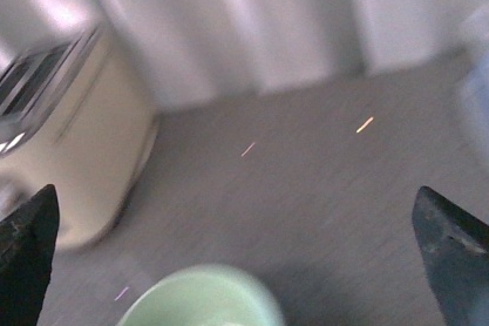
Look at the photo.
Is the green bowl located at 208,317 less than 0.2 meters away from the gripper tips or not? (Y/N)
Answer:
N.
